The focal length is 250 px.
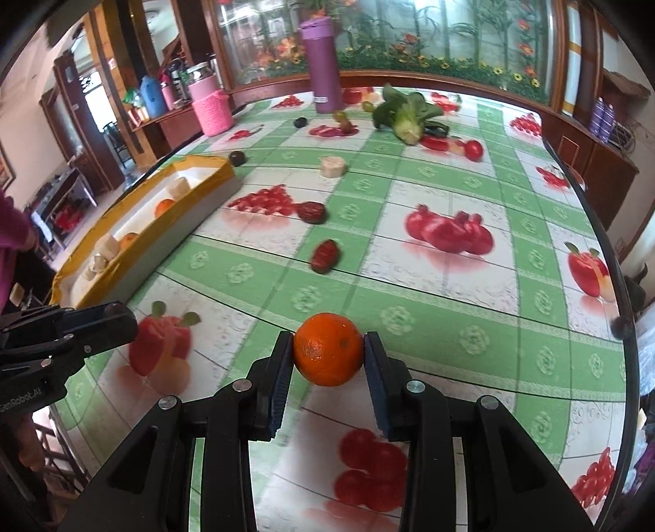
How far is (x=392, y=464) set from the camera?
10.9cm

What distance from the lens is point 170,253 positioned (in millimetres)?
245

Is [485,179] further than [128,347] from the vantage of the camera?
Yes

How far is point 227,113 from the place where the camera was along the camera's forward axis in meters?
0.465

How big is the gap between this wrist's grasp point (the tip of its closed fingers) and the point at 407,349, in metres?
0.059

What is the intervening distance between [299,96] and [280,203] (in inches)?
18.53

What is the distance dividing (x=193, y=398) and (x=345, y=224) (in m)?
0.196

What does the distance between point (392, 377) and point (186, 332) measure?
0.169 meters

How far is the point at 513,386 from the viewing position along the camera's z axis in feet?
0.397

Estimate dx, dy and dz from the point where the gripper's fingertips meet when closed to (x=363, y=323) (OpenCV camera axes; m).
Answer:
(0.025, -0.002, 0.041)

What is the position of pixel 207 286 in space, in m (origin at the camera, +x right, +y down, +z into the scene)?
(-0.105, 0.012, 0.208)

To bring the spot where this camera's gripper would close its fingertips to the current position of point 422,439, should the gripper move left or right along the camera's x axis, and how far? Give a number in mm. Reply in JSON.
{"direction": "right", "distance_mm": 24}

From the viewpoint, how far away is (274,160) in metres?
0.333

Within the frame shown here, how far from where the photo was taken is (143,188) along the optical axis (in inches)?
12.68

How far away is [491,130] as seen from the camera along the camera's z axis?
353mm

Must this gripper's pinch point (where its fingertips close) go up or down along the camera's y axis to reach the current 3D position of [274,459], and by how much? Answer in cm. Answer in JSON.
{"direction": "down", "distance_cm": 7.6}

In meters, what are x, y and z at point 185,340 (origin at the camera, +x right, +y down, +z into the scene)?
(-0.113, 0.054, 0.176)

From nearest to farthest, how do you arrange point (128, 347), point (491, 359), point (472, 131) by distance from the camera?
point (491, 359)
point (128, 347)
point (472, 131)

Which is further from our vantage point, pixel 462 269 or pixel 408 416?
pixel 462 269

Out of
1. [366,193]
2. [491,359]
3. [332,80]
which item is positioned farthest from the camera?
[332,80]

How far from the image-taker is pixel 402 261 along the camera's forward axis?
0.648 feet

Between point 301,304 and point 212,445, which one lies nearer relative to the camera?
point 212,445

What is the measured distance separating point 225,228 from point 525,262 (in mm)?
304

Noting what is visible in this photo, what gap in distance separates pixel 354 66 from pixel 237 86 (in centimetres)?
72.0

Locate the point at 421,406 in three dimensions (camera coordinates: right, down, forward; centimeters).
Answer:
(2.9, 4.1, 6.6)

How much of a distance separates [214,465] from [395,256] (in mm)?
189

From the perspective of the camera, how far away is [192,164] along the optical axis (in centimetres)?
32.1
